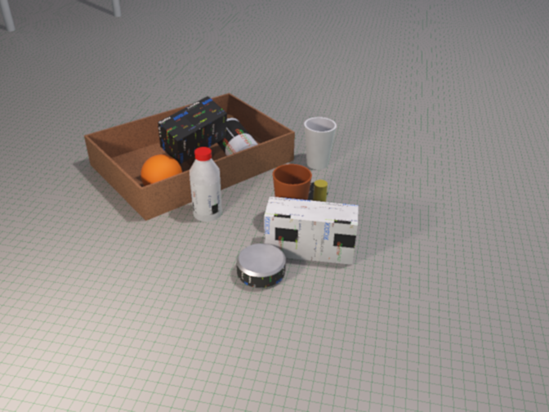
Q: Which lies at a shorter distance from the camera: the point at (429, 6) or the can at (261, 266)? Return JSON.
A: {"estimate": "can at (261, 266)"}
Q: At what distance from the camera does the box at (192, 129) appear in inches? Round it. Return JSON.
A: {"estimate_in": 43}
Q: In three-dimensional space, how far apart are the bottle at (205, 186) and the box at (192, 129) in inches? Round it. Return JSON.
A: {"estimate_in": 6}
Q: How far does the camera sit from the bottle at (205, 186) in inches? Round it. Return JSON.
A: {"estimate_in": 40}
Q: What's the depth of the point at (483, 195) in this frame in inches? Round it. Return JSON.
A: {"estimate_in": 45}
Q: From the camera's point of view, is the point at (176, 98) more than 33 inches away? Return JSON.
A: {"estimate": true}
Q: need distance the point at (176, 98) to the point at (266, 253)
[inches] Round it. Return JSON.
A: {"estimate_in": 29}
